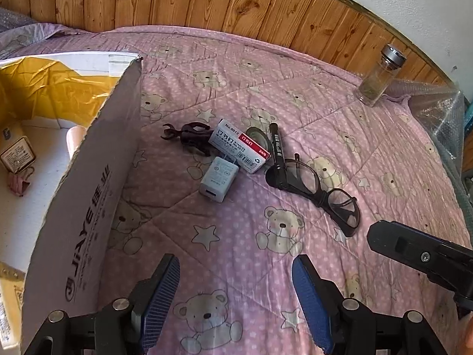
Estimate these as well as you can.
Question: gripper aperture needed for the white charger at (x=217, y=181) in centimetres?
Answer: 3.0 centimetres

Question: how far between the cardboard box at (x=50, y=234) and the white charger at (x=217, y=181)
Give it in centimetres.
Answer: 18.0 centimetres

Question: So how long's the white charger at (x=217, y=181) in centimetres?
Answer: 4.7 centimetres

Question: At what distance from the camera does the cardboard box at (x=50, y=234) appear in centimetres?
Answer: 9.0 centimetres

